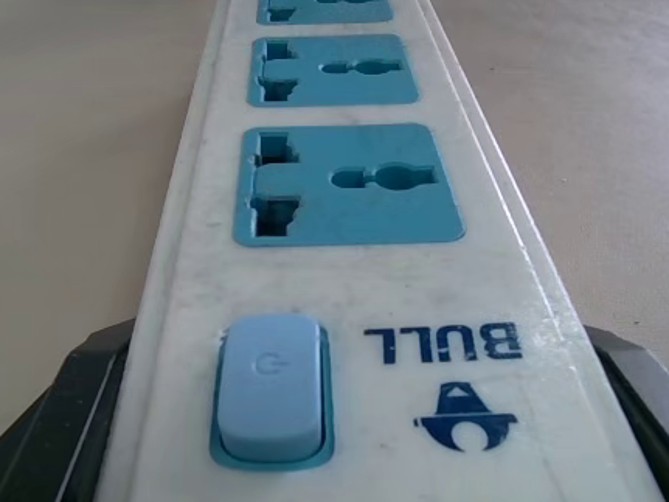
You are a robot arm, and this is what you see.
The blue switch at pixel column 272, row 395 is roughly 1.2 centimetres across.
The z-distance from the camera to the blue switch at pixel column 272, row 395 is 6.5 centimetres.
